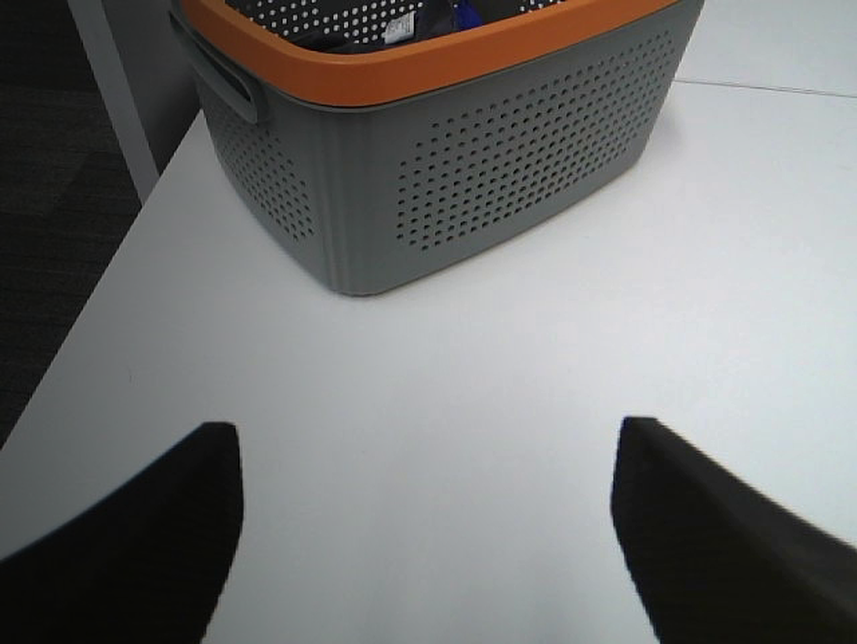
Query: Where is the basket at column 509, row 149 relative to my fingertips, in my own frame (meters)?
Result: right: 0.061 m / up: 0.005 m / forward: 0.344 m
